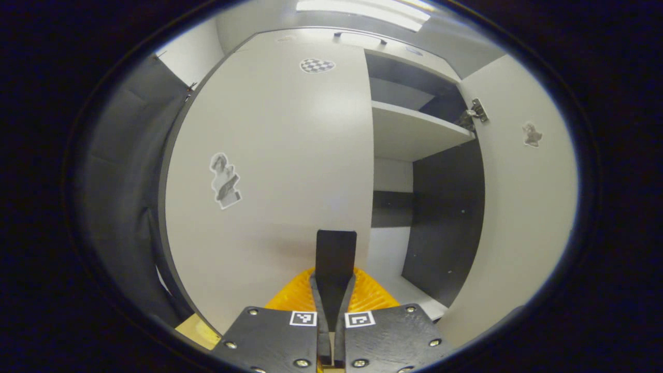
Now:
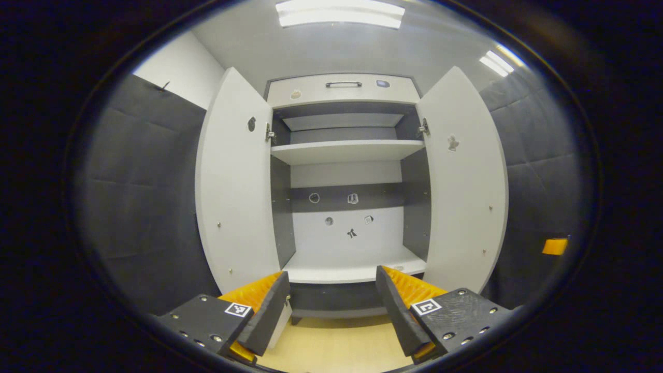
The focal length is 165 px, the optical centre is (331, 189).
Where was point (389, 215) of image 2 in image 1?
[388, 236]
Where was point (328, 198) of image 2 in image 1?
hidden
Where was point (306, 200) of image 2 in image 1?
hidden
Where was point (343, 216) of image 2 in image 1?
hidden
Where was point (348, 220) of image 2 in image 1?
hidden
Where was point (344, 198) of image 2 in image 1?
hidden
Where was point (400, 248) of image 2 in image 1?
[397, 278]
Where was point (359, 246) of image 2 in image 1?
hidden
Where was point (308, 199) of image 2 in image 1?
hidden
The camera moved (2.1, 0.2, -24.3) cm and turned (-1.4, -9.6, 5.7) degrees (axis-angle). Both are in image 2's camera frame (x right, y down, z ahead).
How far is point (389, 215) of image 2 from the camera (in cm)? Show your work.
Same point in image 1: (388, 236)
Lens distortion: too large to triangulate
Estimated depth ≈ 68.7 cm
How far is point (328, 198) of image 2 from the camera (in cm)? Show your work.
Same point in image 1: hidden, so can't triangulate
Estimated depth ≈ 68.1 cm
